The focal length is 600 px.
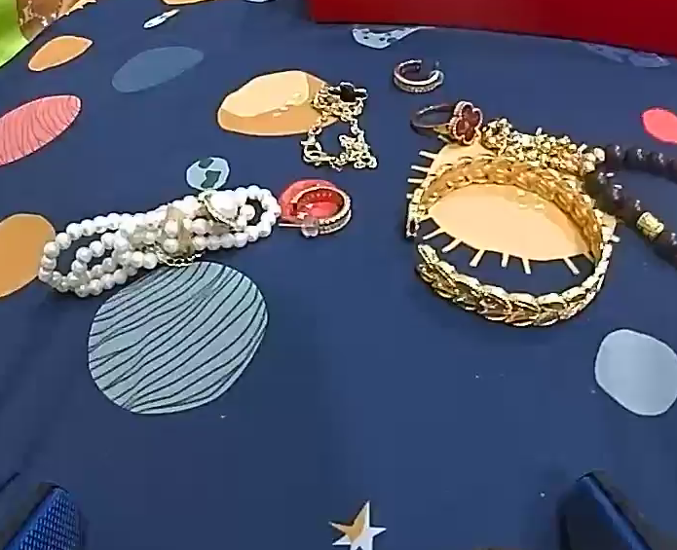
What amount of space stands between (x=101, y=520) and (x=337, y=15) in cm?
22.8

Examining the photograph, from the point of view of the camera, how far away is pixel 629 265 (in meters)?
0.156

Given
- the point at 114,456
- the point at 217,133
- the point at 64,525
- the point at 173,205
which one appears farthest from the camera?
the point at 217,133

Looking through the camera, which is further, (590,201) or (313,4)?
(313,4)

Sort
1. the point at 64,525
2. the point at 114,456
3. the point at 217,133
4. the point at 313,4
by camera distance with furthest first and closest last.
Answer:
the point at 313,4 → the point at 217,133 → the point at 114,456 → the point at 64,525

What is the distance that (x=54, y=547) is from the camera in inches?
3.78

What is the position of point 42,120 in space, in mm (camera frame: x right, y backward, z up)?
(-124, -226, 67)

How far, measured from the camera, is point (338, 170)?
0.616ft

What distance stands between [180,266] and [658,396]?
13.0 cm

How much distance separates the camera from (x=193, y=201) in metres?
0.166

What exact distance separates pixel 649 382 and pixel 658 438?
15mm

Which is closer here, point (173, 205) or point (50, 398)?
point (50, 398)

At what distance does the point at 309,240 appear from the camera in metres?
0.167

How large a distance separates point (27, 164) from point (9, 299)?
0.239 feet

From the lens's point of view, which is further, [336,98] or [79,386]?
[336,98]

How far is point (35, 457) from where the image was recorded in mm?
124

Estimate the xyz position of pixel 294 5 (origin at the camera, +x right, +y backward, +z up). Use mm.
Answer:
(-21, -279, 136)

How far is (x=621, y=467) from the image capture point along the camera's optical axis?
0.117 metres

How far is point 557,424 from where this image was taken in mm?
125

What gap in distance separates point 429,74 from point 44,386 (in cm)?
17.7

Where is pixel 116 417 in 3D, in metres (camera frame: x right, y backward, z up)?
(-0.052, -0.131, -0.033)

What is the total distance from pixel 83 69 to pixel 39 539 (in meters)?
0.233

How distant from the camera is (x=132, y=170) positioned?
0.636 ft
